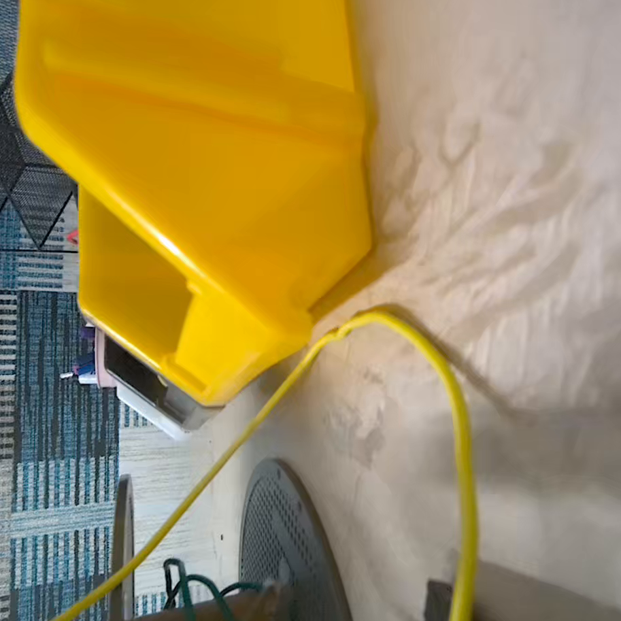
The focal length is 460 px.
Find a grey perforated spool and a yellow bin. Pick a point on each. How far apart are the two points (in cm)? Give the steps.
Grey perforated spool: at (285, 546), depth ~ 19.7 cm
Yellow bin: at (190, 101), depth ~ 9.7 cm
Difference in the image plane ~ 12.7 cm
Depth difference = 19.7 - 9.7 = 10.0 cm
Distance = sqrt(difference in the image plane**2 + depth difference**2) = sqrt(12.7**2 + 10.0**2) = 16.2 cm
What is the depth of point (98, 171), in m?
0.088
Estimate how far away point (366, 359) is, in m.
0.131
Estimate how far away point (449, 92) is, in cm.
9.5
